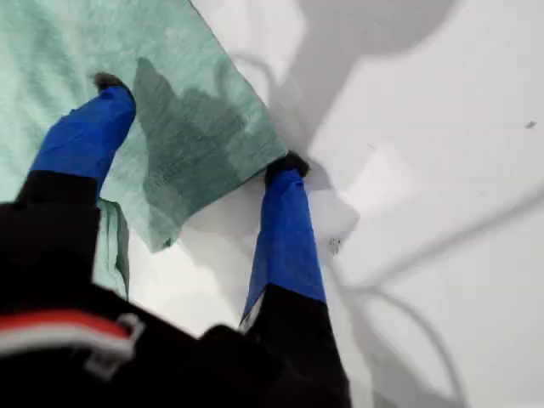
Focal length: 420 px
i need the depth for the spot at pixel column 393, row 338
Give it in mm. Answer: Roughly 202 millimeters.
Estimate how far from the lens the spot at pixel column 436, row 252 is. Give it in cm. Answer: Roughly 17.6 centimeters.
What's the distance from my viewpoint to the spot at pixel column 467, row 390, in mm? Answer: Somewhere near 188 millimeters.
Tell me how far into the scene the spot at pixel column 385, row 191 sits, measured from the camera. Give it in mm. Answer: About 182 millimeters from the camera.
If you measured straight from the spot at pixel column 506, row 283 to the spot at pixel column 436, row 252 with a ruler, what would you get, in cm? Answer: Just about 2.8 centimeters.
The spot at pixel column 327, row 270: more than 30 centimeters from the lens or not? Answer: No.
